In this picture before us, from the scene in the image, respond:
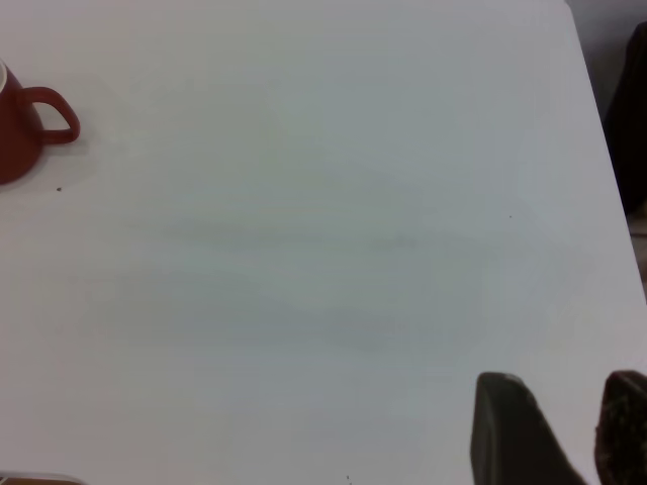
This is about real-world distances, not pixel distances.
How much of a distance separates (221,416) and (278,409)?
41mm

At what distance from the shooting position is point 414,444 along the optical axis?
0.449 meters

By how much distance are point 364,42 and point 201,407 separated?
413 mm

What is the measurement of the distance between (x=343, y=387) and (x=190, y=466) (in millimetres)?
123

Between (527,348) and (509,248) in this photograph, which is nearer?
(527,348)

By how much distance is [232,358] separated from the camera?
18.66 inches

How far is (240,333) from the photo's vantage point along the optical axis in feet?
1.588

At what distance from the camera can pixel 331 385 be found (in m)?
0.467

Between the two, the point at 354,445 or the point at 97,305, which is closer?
the point at 354,445

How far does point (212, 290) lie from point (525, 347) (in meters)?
0.254

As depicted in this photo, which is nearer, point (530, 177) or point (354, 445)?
point (354, 445)

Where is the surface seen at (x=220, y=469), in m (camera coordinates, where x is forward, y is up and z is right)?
(0.434, -0.156, -0.068)

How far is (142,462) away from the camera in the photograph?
0.434 m

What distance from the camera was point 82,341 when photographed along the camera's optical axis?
0.476 meters

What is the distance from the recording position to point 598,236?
0.546 meters

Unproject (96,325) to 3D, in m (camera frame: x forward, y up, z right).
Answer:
(0.482, -0.061, -0.173)

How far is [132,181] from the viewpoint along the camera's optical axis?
1.806 feet

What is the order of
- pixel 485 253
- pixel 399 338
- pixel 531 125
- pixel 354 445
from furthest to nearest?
pixel 531 125 → pixel 485 253 → pixel 399 338 → pixel 354 445

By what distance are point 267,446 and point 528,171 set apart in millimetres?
344

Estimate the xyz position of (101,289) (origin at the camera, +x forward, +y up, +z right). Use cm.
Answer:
(49.8, -3.4, -17.4)

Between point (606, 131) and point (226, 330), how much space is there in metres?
0.564

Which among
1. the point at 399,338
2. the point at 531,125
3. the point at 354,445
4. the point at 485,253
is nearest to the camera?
the point at 354,445

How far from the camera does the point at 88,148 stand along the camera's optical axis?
566mm
